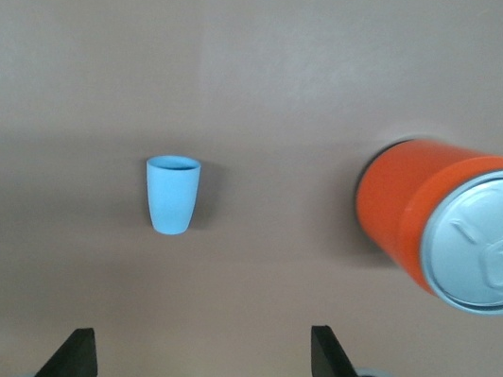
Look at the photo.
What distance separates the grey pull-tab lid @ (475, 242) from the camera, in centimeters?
~38.3 cm
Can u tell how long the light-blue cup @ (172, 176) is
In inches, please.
~4.8 in
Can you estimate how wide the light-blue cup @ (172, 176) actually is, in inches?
~2.8 in
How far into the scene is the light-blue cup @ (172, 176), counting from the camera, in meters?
~0.512 m
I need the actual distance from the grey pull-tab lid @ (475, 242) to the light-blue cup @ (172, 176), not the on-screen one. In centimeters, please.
~37.1 cm
